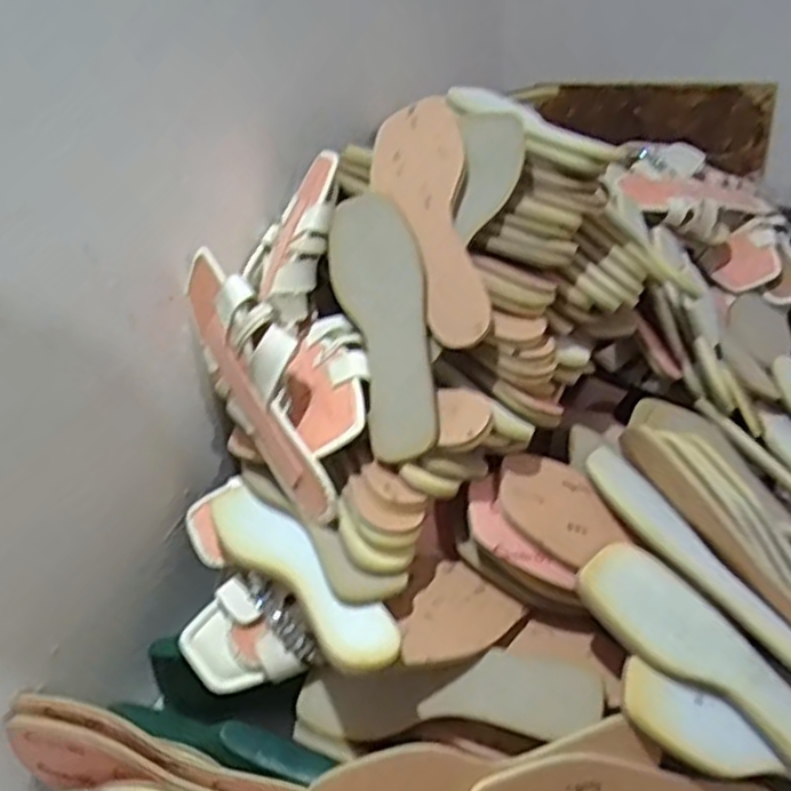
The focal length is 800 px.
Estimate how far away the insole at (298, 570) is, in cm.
62.1
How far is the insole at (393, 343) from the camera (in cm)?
65.1
